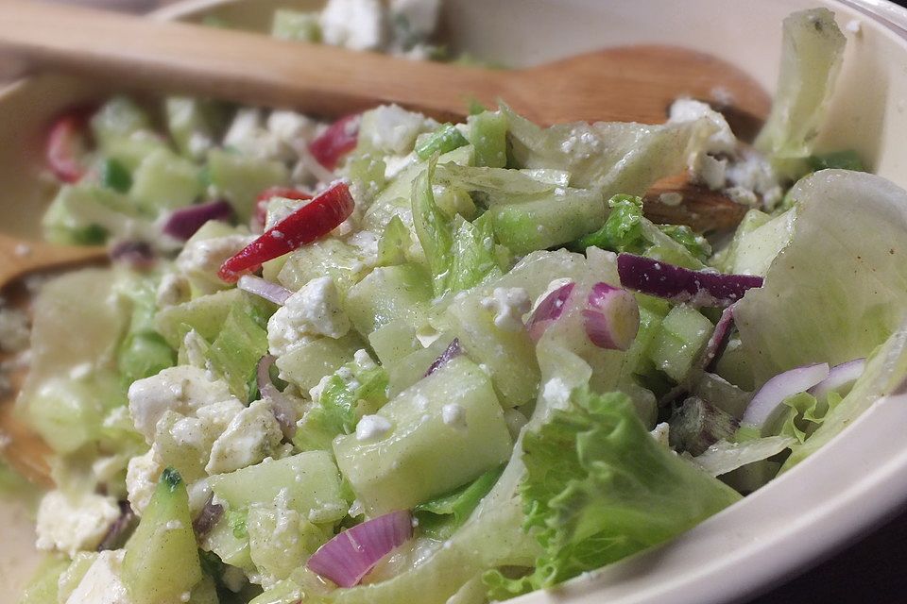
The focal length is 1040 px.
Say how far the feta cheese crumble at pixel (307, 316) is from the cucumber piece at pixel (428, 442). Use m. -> 0.043 metres
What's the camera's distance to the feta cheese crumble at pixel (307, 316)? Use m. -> 0.213 metres
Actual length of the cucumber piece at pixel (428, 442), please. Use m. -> 0.031 metres
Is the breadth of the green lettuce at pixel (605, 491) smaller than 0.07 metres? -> yes
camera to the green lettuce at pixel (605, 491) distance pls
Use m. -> 0.163 metres
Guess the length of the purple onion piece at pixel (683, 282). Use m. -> 0.028 metres
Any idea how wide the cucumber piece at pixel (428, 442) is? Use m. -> 0.019 metres
